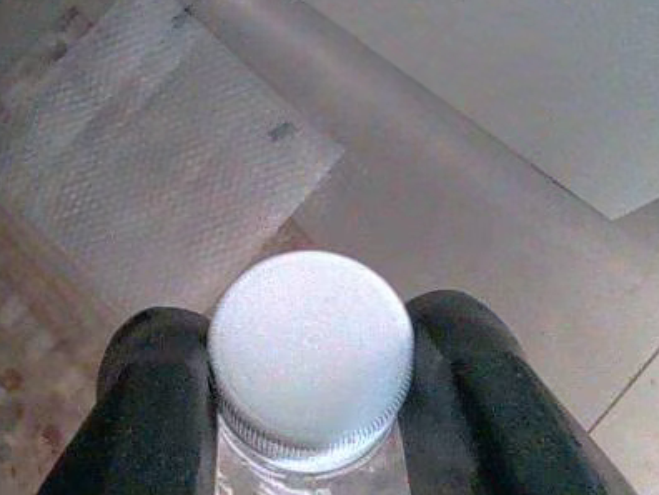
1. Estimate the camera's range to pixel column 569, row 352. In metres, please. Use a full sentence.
Looking through the camera, pixel column 569, row 352 is about 0.661 metres away.
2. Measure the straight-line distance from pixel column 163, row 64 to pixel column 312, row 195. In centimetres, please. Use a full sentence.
In the real scene, pixel column 163, row 64 and pixel column 312, row 195 are separated by 22.3 centimetres, point to point.
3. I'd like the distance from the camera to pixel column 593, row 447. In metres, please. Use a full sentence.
Relative to the camera, pixel column 593, row 447 sits at a depth of 0.068 metres.
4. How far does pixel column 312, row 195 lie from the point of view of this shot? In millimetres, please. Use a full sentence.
The depth of pixel column 312, row 195 is 703 millimetres.
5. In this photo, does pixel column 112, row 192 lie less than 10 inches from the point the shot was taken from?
No
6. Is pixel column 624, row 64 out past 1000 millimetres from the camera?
No
